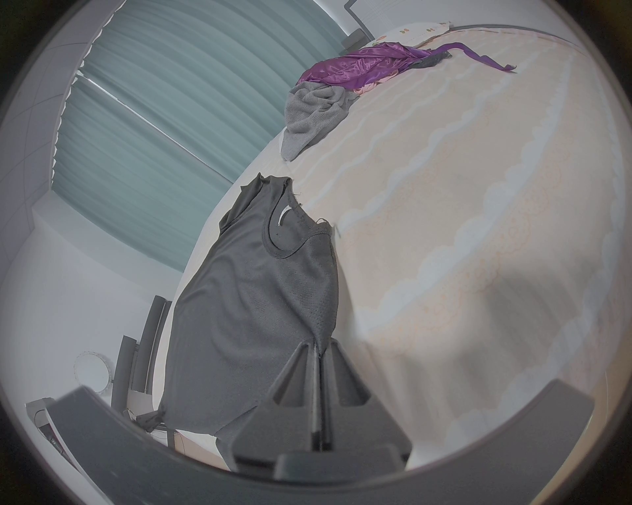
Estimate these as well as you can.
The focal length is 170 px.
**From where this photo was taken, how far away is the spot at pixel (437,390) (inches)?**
About 2.2 inches.

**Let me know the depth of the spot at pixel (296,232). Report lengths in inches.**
The camera is 7.3 inches from the spot at pixel (296,232).

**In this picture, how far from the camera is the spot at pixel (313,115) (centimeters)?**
About 28.0 centimeters.

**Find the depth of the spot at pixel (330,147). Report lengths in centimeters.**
It's about 25.5 centimeters away.

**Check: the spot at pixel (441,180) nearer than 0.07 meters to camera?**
No

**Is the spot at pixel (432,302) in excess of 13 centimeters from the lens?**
No

